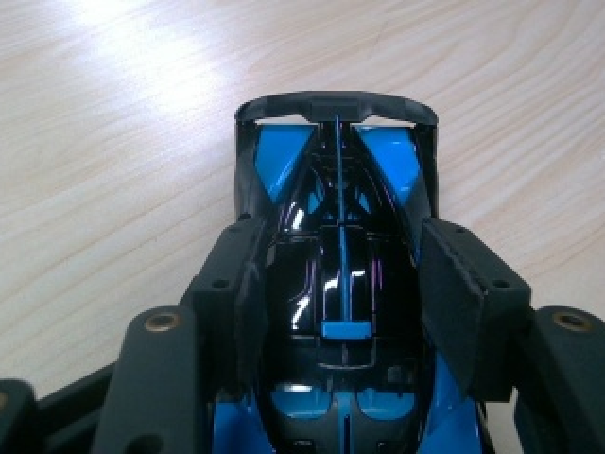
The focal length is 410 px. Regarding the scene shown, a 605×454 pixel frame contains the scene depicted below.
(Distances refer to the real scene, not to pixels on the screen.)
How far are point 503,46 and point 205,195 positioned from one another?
18.8 centimetres

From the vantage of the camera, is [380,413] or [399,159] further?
[399,159]

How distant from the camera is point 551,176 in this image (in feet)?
0.564

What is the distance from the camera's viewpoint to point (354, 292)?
0.285ft

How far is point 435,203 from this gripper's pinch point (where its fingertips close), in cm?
3.1

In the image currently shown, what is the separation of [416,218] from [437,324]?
0.031 meters

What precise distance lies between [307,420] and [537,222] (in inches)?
4.94

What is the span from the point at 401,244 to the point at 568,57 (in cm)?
20.2

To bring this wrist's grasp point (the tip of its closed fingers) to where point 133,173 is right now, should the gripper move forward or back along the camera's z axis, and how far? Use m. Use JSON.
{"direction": "forward", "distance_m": 0.052}

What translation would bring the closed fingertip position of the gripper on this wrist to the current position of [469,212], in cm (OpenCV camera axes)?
(5.5, -1.3, 4.6)

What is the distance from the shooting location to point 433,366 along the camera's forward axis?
8.6cm

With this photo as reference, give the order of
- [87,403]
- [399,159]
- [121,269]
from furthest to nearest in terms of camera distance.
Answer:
[121,269] → [399,159] → [87,403]

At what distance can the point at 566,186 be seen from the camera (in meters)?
0.169

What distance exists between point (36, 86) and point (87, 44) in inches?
1.50

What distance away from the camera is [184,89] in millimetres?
197

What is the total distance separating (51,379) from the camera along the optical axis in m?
0.120

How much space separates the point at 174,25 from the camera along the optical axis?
0.752ft

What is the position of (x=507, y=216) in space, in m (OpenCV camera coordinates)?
(0.080, -0.004, 0.159)

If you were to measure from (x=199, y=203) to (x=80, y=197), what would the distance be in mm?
46

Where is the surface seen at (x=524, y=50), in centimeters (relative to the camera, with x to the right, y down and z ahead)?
(12.4, -9.9, 22.7)

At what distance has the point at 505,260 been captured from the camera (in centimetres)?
14.8

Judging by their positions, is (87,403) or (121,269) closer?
(87,403)

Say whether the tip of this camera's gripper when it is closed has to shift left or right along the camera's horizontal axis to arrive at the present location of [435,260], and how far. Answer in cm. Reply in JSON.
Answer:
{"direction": "right", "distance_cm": 1.8}

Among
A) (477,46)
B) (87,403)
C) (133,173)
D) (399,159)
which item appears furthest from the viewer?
(477,46)

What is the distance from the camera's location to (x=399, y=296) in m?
0.090

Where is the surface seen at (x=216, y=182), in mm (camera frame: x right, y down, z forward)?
(-34, -18, 164)

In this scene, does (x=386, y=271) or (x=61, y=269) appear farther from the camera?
(x=61, y=269)
